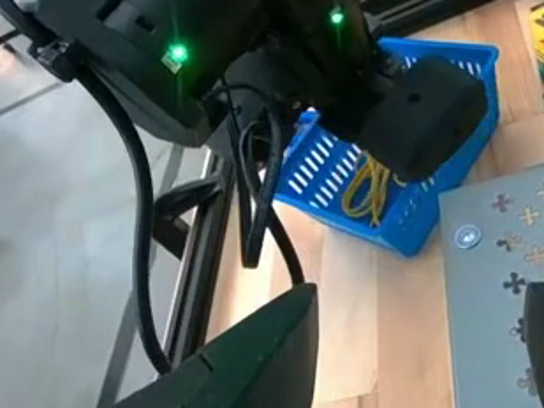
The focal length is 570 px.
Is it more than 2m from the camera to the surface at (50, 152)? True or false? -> True.
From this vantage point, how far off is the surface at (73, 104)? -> 3.28m.
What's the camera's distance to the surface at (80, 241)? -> 2.41m.
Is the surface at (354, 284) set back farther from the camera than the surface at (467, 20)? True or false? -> False.
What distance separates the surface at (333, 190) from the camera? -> 0.42m.
